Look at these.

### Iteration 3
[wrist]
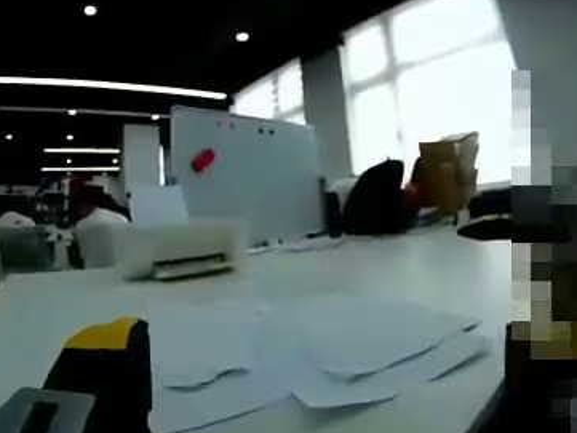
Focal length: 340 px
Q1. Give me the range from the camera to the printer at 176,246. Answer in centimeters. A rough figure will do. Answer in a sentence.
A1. The distance between the lens and the printer at 176,246 is 96 centimeters.

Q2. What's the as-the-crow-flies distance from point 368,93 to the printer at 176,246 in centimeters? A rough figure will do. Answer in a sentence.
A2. The real-world distance between point 368,93 and the printer at 176,246 is approximately 283 centimeters.

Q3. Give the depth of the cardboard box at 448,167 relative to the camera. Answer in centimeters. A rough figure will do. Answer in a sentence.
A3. The distance between the camera and the cardboard box at 448,167 comes out to 162 centimeters.


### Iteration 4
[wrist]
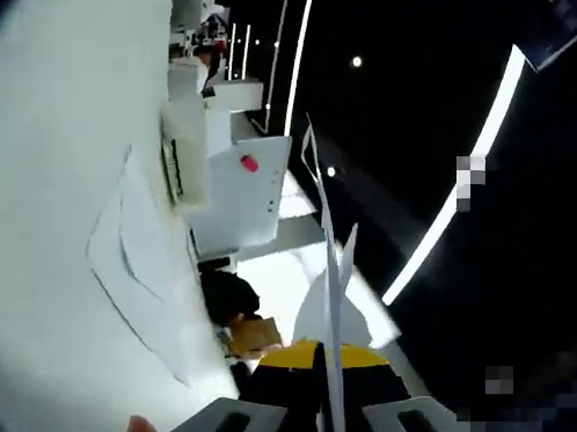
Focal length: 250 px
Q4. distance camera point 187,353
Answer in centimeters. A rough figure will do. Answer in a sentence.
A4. Along the camera's viewing axis, point 187,353 is 41 centimeters out.

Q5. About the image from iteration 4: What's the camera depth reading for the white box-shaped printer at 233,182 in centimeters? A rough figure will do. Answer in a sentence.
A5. The picture puts the white box-shaped printer at 233,182 at a depth of 136 centimeters.

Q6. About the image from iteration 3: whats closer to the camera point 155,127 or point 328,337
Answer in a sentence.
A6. When point 155,127 and point 328,337 are compared by distance to the camera, the closer is point 328,337.

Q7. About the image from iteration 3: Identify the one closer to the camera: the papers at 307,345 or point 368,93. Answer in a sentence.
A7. Of the two, the papers at 307,345 and point 368,93, the one nearest the camera is the papers at 307,345.

